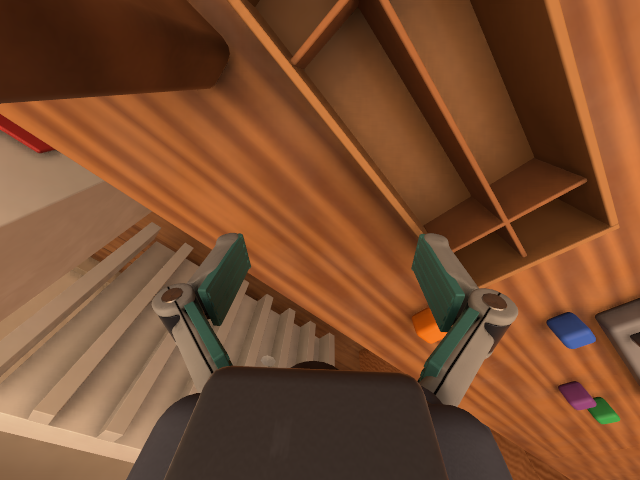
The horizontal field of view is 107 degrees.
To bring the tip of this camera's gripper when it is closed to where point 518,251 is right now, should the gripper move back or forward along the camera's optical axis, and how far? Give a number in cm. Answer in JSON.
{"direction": "forward", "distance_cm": 2.0}

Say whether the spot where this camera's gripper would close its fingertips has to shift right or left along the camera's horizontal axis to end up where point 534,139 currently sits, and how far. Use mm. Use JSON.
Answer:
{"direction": "right", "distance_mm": 127}

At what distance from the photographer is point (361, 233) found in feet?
0.668

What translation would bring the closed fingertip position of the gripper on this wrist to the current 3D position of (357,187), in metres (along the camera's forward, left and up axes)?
(0.044, -0.023, 0.046)

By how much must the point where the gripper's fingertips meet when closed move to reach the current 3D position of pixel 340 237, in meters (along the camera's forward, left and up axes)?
(0.071, -0.013, 0.008)

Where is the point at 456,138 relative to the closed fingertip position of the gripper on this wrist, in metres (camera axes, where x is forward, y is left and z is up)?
(-0.018, -0.063, 0.057)

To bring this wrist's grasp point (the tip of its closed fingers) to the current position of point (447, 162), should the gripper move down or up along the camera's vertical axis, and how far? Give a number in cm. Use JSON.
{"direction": "up", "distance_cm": 6.0}

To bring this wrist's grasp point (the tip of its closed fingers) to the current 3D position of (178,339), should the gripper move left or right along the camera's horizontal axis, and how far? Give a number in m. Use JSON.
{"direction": "left", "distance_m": 0.058}

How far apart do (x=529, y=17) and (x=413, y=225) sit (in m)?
0.097

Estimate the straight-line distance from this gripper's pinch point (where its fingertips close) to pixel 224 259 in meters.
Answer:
0.056

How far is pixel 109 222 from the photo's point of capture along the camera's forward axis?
38.7 centimetres

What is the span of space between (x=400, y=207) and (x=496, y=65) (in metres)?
0.096

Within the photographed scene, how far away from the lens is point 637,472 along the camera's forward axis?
524 millimetres

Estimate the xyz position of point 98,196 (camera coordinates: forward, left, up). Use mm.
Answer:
(299, 282, 55)

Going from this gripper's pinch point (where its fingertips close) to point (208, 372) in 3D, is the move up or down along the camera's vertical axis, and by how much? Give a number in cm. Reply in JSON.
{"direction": "down", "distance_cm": 3.6}

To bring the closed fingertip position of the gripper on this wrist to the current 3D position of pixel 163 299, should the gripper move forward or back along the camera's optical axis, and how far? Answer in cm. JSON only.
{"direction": "back", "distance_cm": 4.5}

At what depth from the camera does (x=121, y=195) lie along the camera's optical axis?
355 mm

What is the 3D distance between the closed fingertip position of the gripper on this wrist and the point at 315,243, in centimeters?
7.6

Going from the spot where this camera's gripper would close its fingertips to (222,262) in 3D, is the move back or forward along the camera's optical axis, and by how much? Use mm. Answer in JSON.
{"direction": "back", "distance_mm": 25}

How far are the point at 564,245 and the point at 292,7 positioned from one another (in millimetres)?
208
